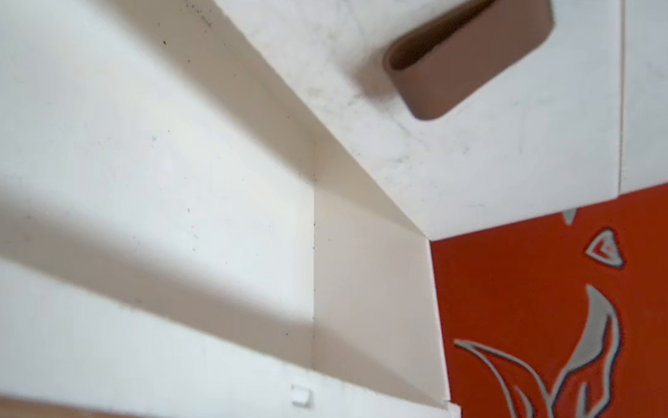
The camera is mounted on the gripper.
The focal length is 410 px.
Let me know the depth of point x=170, y=332. Answer in meters. Just the number. 0.063
depth of point x=360, y=159 relative to point x=78, y=45, how much more
Answer in meters. Just the number. 0.042
Camera-to-point x=310, y=13 range? Answer in meters. Just the number. 0.104
